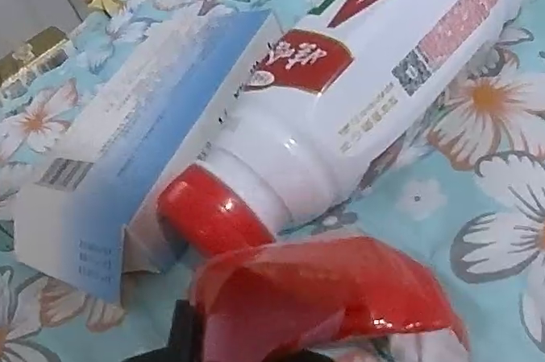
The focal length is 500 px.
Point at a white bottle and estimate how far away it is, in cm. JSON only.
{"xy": [359, 69], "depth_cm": 15.4}
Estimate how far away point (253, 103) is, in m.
0.161
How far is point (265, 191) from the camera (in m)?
0.157
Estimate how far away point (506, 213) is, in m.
0.151
